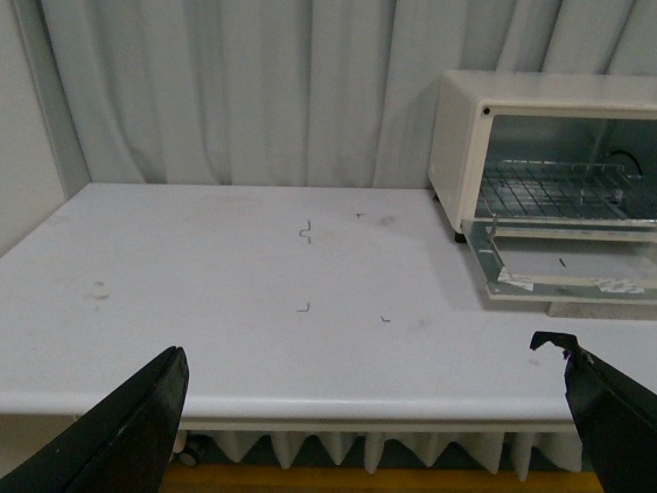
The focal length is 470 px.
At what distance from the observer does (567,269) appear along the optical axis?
1.892 ft

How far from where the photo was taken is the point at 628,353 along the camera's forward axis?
46.9 centimetres

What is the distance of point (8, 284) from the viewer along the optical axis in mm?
549

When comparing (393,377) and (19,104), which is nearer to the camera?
(393,377)

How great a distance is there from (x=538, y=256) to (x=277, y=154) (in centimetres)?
41.7

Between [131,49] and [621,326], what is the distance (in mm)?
736

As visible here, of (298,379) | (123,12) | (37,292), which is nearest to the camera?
(298,379)

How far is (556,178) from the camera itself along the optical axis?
0.75 meters

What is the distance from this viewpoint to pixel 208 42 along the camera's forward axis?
0.68m

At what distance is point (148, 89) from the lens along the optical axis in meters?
0.71

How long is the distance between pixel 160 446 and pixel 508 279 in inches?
18.36

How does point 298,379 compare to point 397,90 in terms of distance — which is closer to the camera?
point 298,379

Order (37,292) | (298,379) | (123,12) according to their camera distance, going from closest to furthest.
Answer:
(298,379) < (37,292) < (123,12)

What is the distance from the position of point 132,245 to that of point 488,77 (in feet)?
1.79

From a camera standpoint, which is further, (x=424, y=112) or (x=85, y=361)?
(x=424, y=112)

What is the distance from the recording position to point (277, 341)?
1.575ft

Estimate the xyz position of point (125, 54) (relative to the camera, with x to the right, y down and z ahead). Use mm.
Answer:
(-298, -282, 681)

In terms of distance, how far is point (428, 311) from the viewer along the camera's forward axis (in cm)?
52.7

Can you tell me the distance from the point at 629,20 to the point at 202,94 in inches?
24.40

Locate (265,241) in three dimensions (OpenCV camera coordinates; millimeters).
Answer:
(-89, -7, 662)

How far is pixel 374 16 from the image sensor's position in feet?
2.12

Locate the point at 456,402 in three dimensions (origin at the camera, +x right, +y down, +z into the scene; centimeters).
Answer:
(11.5, 14.0, 41.6)

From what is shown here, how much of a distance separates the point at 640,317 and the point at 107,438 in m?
0.58
